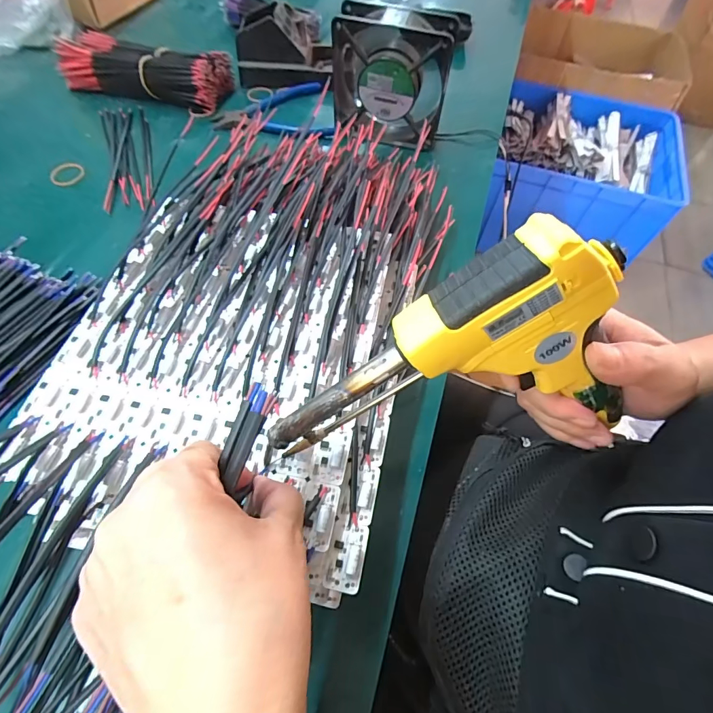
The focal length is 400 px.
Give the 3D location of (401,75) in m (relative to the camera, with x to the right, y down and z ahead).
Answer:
(0.046, -0.288, 0.413)

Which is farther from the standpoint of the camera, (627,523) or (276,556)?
(627,523)

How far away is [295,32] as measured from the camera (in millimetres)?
502

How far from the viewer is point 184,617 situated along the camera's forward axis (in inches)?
4.80

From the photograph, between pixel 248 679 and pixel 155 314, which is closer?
pixel 248 679

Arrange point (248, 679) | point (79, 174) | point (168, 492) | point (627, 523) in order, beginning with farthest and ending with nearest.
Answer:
point (79, 174) > point (627, 523) > point (168, 492) > point (248, 679)

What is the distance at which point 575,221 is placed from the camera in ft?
4.062

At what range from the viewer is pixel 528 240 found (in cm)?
15.4

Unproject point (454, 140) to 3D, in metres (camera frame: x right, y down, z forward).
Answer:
(0.120, -0.264, 0.494)

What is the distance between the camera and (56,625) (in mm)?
182

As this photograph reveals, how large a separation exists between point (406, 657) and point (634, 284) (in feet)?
5.400

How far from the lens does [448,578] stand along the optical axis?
0.268 meters

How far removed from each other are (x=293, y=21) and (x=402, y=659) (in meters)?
0.689

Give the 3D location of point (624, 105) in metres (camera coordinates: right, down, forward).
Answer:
(0.961, -0.900, 1.447)

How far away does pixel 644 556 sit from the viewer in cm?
16.6

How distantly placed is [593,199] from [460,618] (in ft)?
4.288

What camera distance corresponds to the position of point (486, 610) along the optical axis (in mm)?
257

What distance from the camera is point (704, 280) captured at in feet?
5.016

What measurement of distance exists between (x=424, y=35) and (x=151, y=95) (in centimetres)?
35.2

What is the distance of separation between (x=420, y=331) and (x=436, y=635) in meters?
0.217

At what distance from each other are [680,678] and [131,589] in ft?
0.584

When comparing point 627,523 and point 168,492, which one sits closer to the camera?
point 168,492

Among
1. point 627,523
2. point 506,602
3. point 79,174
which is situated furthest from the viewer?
point 79,174
